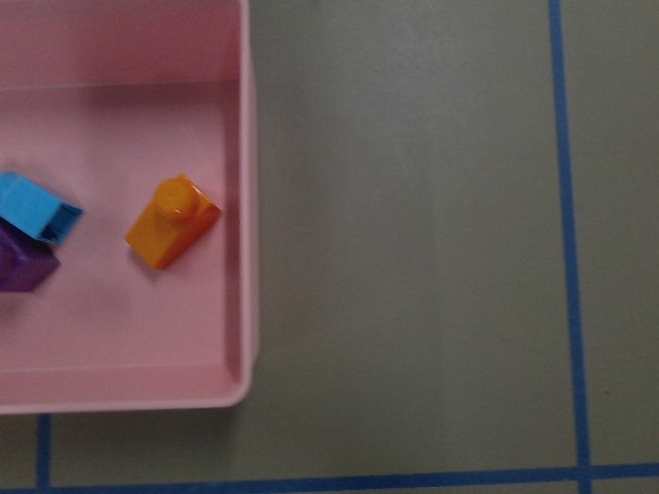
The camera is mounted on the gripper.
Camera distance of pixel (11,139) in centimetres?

37.0 centimeters.

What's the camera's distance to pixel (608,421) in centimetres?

35.2 centimeters.

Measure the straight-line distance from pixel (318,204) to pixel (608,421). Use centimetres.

27.0 centimeters.

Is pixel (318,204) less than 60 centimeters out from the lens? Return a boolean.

True

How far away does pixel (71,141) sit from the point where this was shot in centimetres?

37.0 centimeters.

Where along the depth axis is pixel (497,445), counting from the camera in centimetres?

34.9 centimeters.

